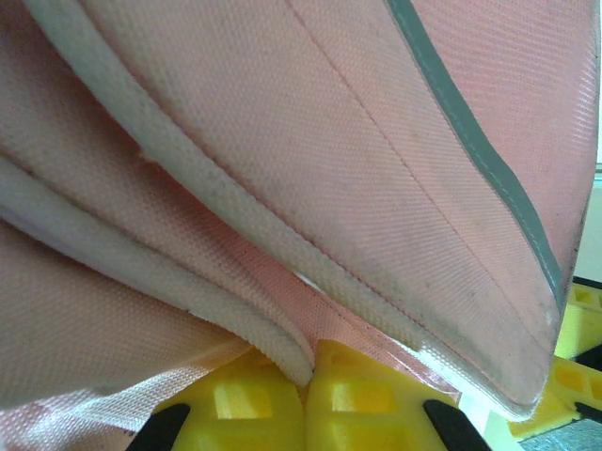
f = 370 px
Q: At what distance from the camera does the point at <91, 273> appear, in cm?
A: Roughly 6.4 centimeters.
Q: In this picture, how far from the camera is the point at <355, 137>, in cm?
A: Roughly 8.1 centimeters from the viewpoint.
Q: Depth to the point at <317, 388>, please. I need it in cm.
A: Somewhere near 6.8 centimeters.
